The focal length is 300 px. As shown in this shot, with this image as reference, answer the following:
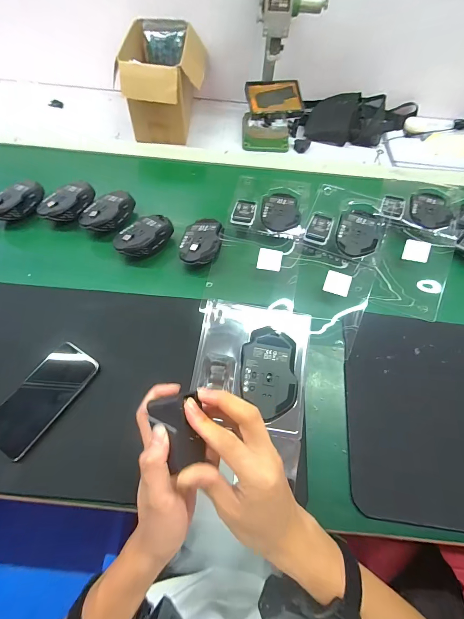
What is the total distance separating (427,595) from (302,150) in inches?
36.97

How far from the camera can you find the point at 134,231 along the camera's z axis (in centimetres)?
54.5

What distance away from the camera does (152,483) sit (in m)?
0.241

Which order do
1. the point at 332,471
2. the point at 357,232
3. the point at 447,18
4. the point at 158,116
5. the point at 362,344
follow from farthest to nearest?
the point at 447,18, the point at 158,116, the point at 357,232, the point at 362,344, the point at 332,471

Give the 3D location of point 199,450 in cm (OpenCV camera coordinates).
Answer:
(-3.0, 12.7, 26.8)

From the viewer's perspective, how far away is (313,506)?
38.5 centimetres

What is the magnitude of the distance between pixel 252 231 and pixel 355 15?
2.451ft

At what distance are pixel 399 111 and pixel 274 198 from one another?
0.528 m

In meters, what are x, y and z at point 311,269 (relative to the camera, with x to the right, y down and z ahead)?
(0.140, -0.070, 0.521)

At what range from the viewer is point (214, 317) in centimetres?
43.0

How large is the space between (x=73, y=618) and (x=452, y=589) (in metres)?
0.635

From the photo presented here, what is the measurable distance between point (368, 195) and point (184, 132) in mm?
444

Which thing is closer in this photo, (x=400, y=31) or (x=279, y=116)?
(x=279, y=116)

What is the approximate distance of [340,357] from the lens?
1.584 feet

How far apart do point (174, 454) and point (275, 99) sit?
818mm

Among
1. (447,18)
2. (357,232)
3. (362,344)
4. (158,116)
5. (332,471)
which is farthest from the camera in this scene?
(447,18)

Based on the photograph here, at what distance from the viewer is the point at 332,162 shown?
2.339 ft

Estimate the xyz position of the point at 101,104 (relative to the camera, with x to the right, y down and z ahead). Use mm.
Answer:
(-346, -545, 788)

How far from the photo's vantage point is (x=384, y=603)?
0.299m

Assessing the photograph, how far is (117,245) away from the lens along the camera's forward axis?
1.728 ft

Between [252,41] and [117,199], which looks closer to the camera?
[117,199]

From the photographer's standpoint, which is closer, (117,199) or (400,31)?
(117,199)

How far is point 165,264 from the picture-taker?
578 millimetres
